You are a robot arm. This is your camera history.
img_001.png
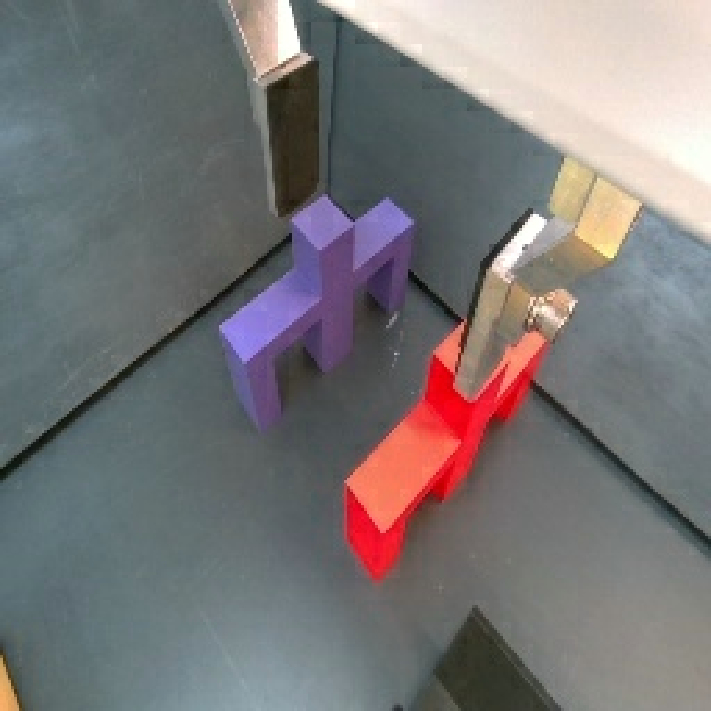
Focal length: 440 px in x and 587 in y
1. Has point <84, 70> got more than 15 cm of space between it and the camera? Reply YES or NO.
YES
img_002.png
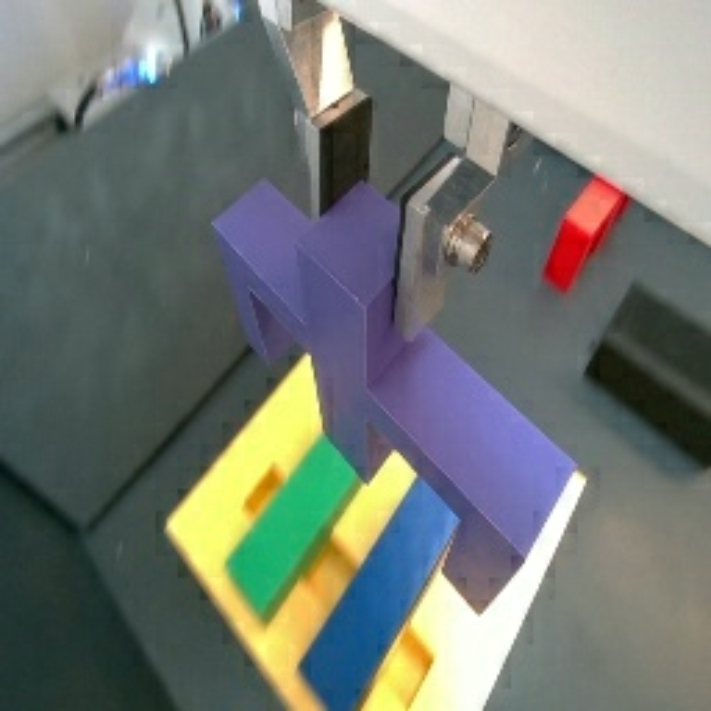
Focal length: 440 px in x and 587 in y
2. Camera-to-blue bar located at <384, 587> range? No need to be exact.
28 cm
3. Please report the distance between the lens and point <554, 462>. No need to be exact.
14 cm
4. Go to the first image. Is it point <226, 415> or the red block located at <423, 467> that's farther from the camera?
point <226, 415>
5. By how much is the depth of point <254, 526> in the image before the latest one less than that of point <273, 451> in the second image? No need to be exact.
5 cm
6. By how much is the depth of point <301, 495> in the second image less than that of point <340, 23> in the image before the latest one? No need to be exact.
13 cm
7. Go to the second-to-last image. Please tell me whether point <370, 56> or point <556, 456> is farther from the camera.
point <370, 56>
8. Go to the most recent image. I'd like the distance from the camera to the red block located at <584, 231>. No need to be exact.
43 cm
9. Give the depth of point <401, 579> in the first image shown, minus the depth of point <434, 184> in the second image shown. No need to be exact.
17 cm
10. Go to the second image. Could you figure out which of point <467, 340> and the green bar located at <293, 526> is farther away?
point <467, 340>
